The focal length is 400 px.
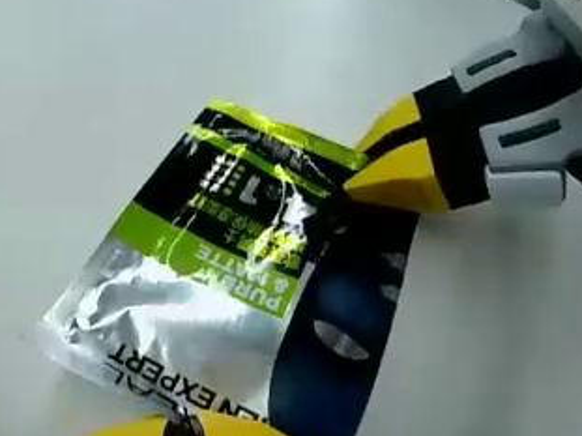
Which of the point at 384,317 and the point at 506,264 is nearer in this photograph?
the point at 384,317

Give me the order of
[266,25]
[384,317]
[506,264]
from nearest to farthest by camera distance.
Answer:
1. [384,317]
2. [506,264]
3. [266,25]

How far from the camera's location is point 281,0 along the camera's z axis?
0.299 meters

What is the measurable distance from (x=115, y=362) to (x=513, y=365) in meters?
0.174

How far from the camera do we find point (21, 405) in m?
0.112

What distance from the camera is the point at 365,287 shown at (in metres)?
0.163

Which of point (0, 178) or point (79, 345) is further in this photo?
point (0, 178)

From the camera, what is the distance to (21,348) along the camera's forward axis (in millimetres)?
124

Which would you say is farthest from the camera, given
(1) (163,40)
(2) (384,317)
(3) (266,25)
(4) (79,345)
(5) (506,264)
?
(3) (266,25)

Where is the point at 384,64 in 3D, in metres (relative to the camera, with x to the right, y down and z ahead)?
(0.071, -0.107, 0.262)

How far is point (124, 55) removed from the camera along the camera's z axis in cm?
23.5

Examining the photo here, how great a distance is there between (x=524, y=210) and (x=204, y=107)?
19.7 cm

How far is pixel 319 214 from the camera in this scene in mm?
178

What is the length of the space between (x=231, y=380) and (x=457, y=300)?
107 mm

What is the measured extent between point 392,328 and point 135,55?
0.736 feet

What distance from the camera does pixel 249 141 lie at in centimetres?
19.6

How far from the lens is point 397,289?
0.166m

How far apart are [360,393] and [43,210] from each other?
0.163m

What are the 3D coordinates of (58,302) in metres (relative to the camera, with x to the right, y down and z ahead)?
(-0.093, 0.034, 0.137)

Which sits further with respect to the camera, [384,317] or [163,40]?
[163,40]

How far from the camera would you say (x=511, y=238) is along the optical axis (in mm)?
194

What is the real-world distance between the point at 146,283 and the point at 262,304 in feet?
0.153

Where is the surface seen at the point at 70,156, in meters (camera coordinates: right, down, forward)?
(-0.113, -0.034, 0.181)
